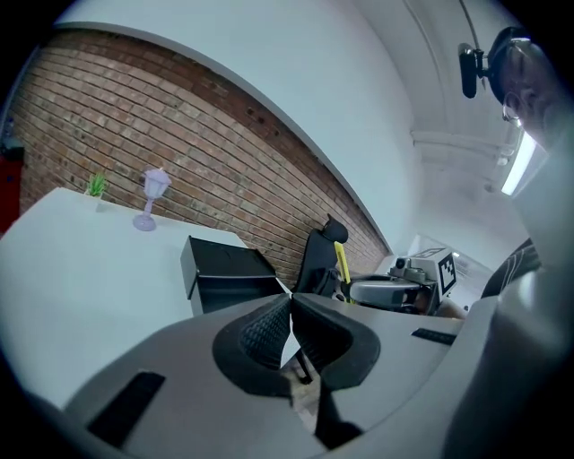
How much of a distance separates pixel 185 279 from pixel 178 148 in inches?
24.72

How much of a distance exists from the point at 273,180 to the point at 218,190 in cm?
32.8

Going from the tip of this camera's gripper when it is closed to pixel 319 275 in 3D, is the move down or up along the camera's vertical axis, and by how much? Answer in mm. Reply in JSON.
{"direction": "down", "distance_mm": 271}

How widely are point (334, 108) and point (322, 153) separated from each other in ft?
1.013

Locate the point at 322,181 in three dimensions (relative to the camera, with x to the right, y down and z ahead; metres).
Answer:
(0.261, -0.357, 0.970)

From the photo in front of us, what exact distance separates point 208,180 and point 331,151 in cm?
73.2

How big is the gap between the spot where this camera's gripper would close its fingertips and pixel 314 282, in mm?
860

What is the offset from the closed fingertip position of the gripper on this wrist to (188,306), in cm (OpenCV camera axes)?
(-20.9, 10.4, 10.7)

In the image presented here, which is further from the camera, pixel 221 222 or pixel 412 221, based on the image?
pixel 412 221

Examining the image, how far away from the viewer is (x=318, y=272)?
90.8 centimetres

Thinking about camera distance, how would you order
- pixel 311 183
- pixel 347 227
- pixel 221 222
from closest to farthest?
pixel 221 222, pixel 311 183, pixel 347 227

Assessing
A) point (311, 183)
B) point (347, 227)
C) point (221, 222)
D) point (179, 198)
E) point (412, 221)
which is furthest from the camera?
point (412, 221)

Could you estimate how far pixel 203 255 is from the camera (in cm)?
28.4

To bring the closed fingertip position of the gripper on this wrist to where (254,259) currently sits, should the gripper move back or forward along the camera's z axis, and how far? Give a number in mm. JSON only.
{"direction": "forward", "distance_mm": 308}

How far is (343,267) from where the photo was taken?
6.29 inches

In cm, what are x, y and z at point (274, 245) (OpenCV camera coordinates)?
(-9.4, 12.0, 98.3)

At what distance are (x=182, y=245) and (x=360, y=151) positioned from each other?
119.1 cm

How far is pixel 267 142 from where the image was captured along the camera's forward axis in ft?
2.257

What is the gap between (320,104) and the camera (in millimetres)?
593

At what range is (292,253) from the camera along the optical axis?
3.618 feet

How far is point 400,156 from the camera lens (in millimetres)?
1183

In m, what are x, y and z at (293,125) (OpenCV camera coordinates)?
(0.032, -0.549, 0.612)

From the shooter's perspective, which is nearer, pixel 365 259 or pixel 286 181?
pixel 286 181

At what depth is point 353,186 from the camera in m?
0.966

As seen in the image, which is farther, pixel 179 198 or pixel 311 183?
pixel 311 183

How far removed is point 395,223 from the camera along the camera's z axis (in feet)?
5.644

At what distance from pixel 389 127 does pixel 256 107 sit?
124.9 centimetres
